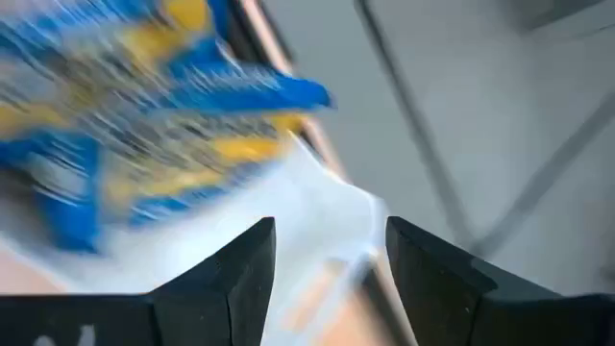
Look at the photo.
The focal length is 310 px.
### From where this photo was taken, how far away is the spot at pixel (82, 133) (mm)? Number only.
150

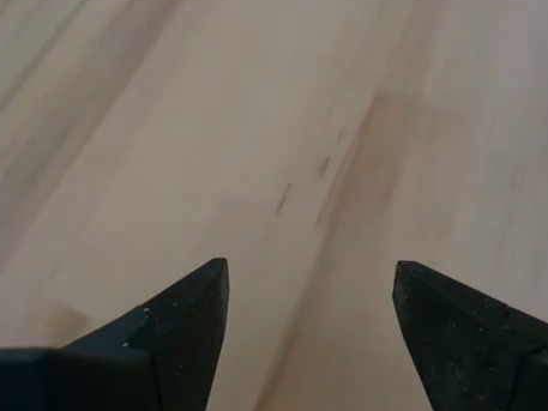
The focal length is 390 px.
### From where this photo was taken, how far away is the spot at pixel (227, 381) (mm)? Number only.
137

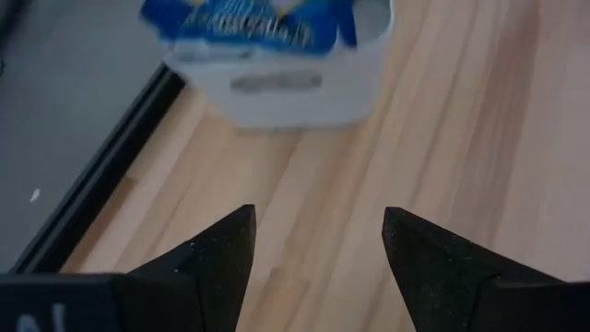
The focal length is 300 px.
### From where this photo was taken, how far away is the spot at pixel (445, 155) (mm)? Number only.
203

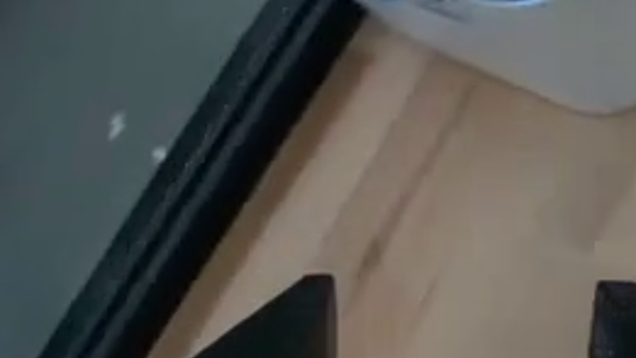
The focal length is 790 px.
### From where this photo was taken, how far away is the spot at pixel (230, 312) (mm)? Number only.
305

